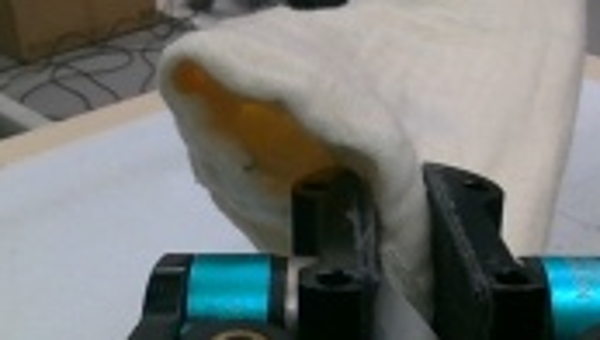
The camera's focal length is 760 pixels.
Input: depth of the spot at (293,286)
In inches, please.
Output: 3.3
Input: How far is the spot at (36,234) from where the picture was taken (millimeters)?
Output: 402
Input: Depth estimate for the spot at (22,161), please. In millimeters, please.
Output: 471
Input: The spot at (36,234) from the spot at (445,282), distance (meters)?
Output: 0.349
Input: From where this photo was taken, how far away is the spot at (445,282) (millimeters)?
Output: 92
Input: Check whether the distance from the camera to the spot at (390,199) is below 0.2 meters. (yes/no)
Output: yes
